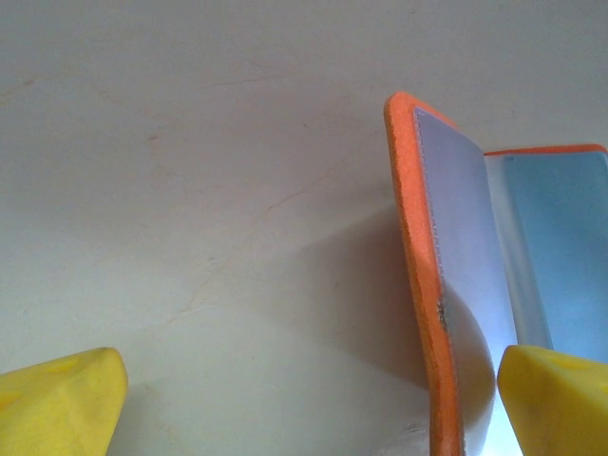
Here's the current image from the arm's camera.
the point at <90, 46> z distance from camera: 0.126 m
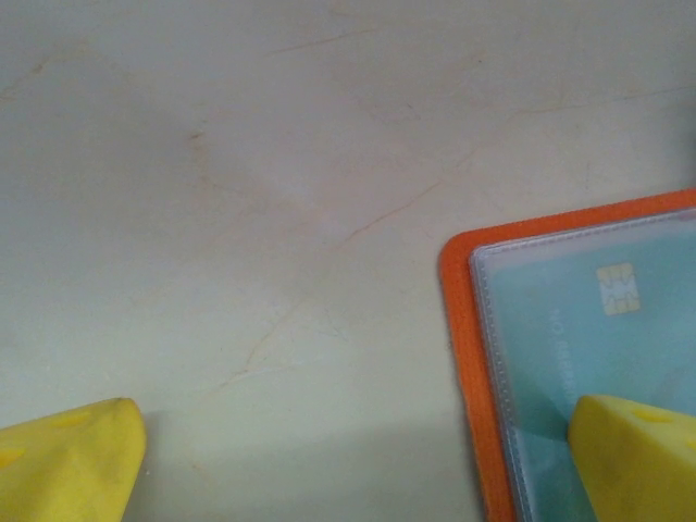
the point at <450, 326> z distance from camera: 0.100 m
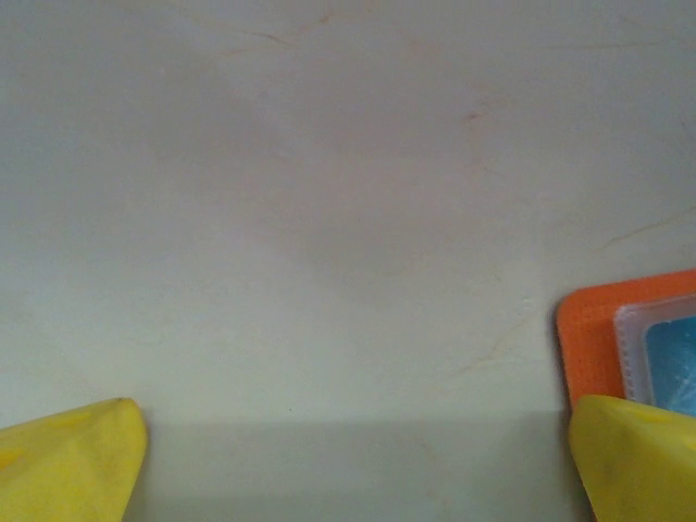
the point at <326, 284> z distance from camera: 0.100 m
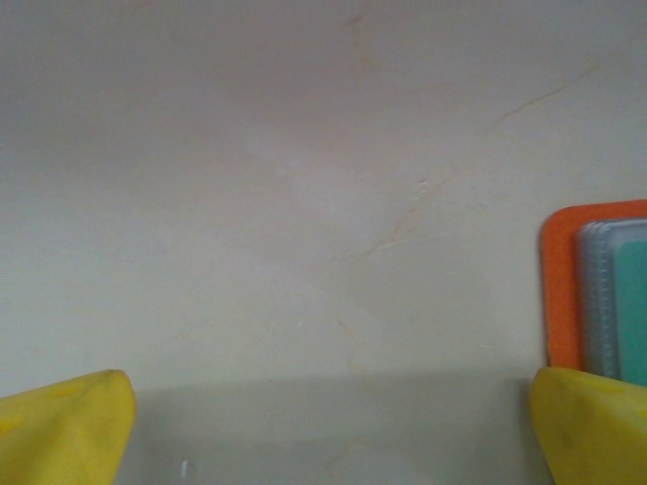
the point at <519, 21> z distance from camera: 0.097 m
